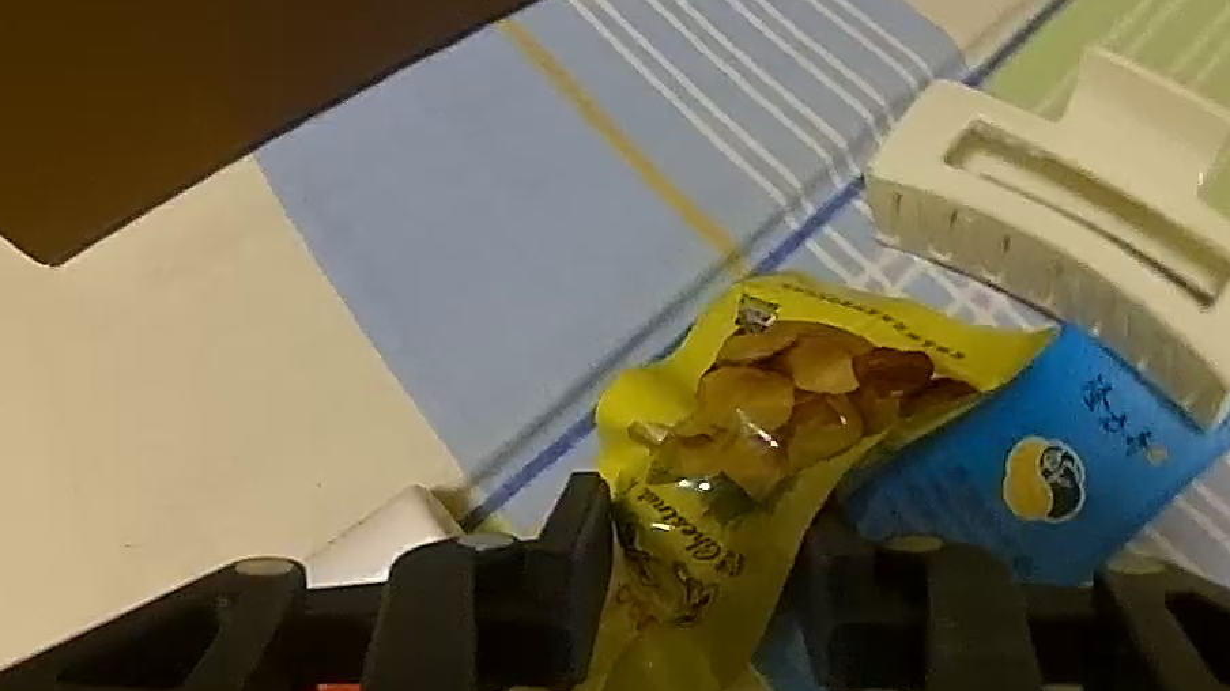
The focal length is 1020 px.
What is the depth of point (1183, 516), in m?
0.187
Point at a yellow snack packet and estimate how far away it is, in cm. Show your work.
Location: (769, 422)
Edge pixels: (600, 400), (788, 571)
Size in the image = sqrt((788 - 600)**2 + (571 - 400)**2) = 254 px
Real size ~ 3.9 cm
Depth = focal length * real size / size in the image = 1020 * 3.9 / 254 = 15.7 cm
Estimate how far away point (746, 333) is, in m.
0.159
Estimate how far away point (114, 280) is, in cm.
21.7
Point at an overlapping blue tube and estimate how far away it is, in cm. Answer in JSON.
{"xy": [1056, 478], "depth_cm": 18.6}
